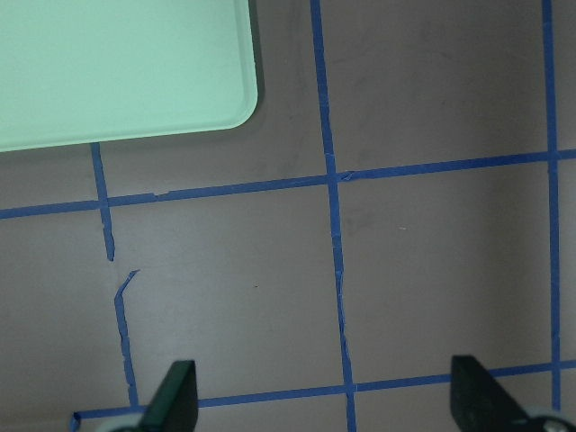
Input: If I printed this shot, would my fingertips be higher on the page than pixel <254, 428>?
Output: yes
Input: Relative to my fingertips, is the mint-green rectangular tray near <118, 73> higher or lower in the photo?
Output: higher
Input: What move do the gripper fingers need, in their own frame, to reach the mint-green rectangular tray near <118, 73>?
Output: left 18.8 centimeters, up 17.6 centimeters, forward 28.1 centimeters
